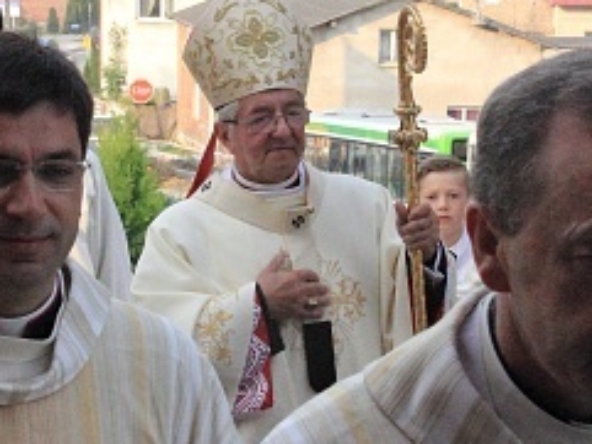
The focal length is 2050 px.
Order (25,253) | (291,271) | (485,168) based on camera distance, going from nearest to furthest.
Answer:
(485,168), (25,253), (291,271)

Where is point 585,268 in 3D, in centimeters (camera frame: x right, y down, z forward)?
(31, 5, 217)

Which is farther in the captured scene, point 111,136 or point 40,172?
point 111,136

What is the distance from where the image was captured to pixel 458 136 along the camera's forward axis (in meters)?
17.5

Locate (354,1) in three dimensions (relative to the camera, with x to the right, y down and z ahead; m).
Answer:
(0.72, -2.71, 25.12)

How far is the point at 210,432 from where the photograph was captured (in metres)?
3.47

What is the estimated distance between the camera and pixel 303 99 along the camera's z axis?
5.81 m

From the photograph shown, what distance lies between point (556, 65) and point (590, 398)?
0.37 metres

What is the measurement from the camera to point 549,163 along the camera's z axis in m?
2.20

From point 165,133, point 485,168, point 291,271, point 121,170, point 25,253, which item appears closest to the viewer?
point 485,168

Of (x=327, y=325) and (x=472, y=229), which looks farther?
(x=327, y=325)

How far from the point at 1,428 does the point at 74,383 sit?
15 centimetres

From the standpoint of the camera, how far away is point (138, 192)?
52.3ft

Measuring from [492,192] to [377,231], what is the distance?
3.59 metres

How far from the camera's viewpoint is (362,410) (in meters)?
2.41

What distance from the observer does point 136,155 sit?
16.1m

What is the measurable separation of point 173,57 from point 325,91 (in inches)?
342

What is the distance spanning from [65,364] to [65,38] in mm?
39304

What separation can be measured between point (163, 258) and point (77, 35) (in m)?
38.1

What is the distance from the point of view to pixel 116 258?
19.9 ft

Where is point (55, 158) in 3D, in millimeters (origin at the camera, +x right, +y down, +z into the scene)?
(-381, -101, 3243)

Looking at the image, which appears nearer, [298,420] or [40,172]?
[298,420]

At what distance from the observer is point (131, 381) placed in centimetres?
340
